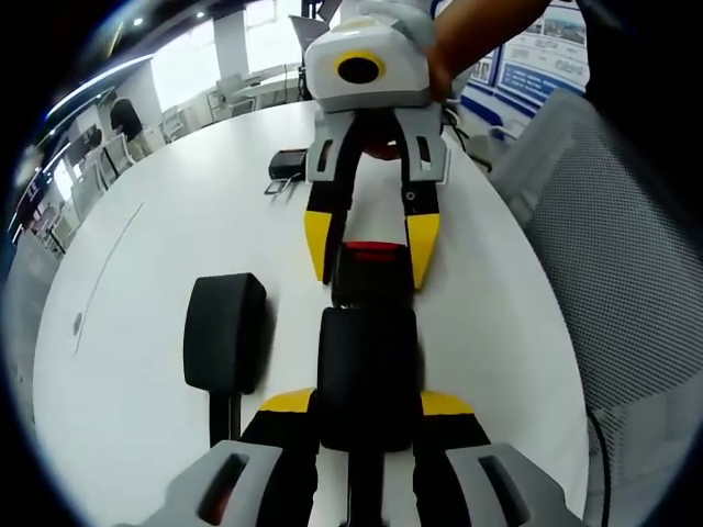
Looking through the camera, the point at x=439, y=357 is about 13.2 cm away.
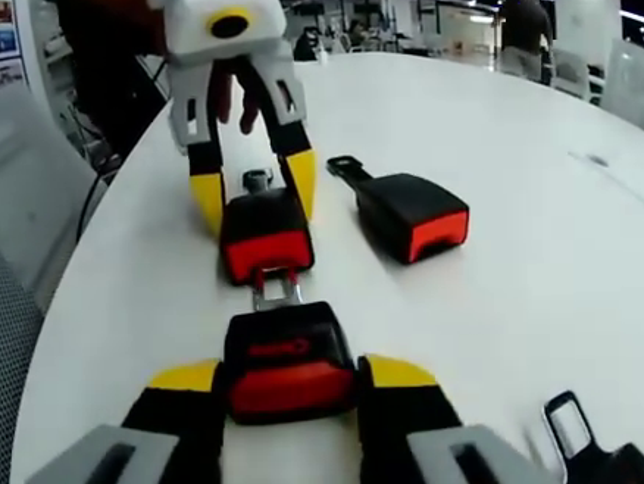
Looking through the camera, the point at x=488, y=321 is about 14.1 cm away.
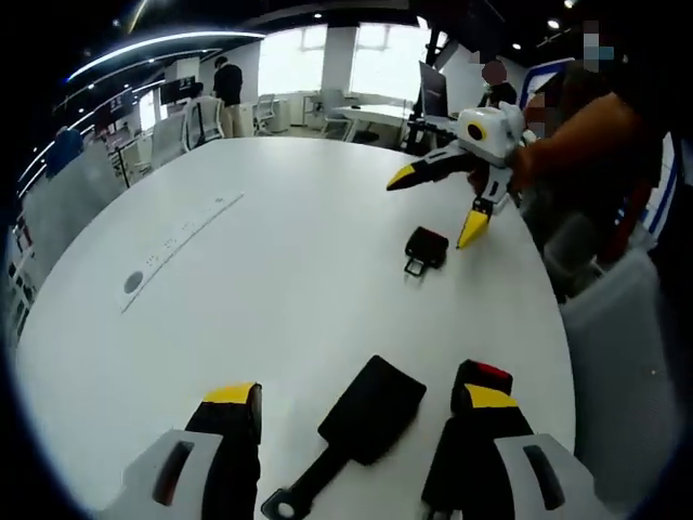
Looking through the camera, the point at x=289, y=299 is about 23.0 cm away.
